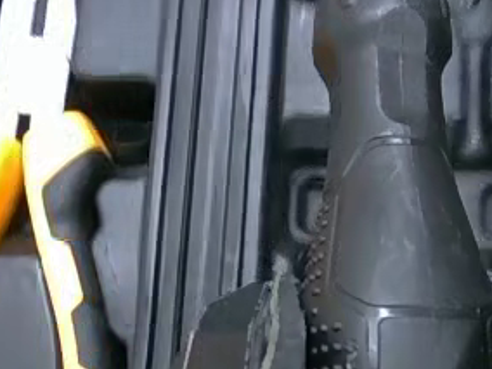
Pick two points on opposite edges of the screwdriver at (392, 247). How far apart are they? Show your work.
True size ~ 2.2 cm
Opposite edges: (307, 252), (474, 243)
Size in the image = sqrt((474 - 307)**2 + (252 - 243)**2) = 167 px
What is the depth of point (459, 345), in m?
0.08
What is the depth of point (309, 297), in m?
0.09
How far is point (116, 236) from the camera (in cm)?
14.5
